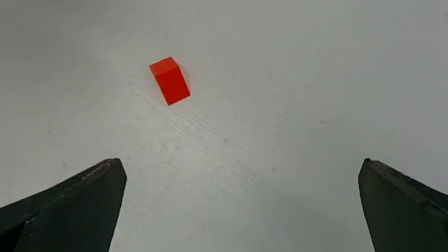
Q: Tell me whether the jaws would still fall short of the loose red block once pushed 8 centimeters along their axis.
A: Yes
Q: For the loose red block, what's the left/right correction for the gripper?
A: Probably 6.9 centimeters to the left.
